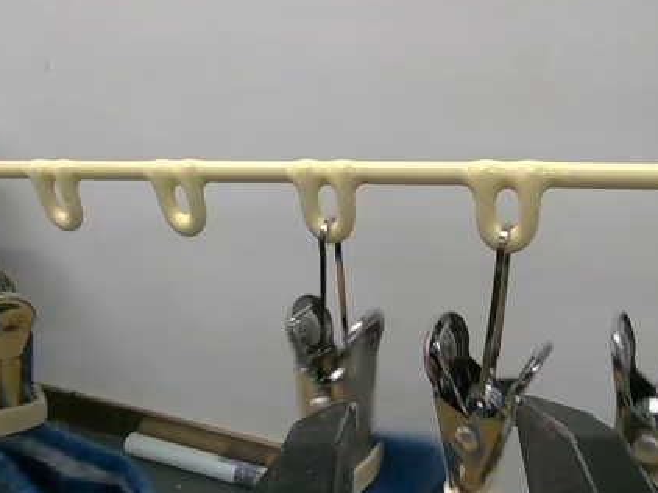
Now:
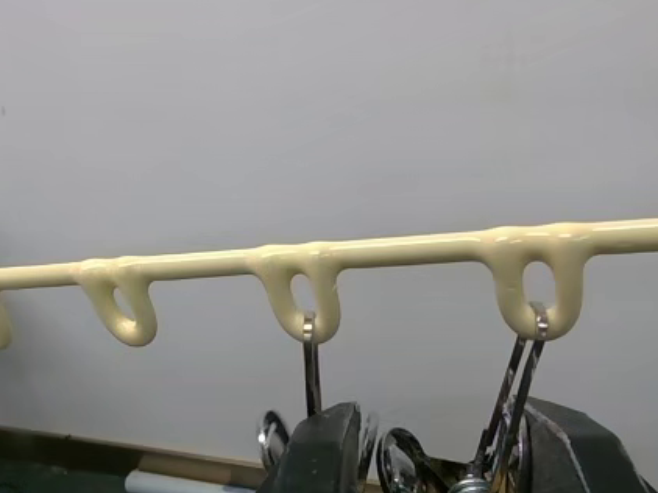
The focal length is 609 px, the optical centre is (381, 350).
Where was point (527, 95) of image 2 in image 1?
[553, 100]
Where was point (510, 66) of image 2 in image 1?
[539, 70]
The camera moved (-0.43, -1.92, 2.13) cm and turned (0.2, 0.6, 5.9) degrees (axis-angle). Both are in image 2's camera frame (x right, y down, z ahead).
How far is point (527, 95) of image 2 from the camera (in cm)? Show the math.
Match in image 1: (553, 100)
Lens distortion: small
Corrected for the turn = (553, 100) rotated by (-0.2, -0.6, -5.9) degrees = (520, 87)
Parallax in y = 87 - 95 = -8 px, too small to triangulate
Depth ≈ 69.6 cm
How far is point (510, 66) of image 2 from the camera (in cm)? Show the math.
Match in image 1: (539, 70)
Lens distortion: small
Corrected for the turn = (539, 70) rotated by (-0.2, -0.6, -5.9) degrees = (503, 59)
Parallax in x = 503 - 510 = -7 px, too small to triangulate
Depth ≈ 68.3 cm
